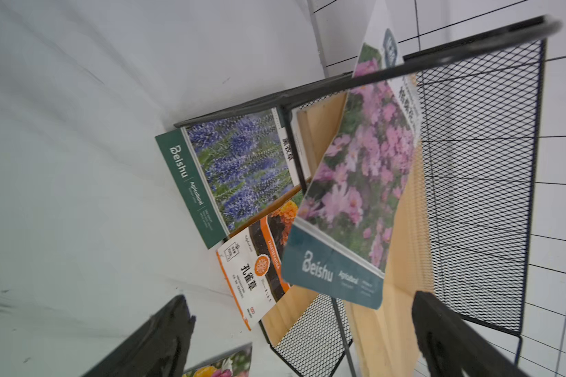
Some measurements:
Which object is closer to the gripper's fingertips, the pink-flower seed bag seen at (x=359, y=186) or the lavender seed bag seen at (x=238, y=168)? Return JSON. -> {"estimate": "pink-flower seed bag"}
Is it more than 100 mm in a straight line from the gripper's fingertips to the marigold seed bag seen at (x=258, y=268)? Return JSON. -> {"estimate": true}
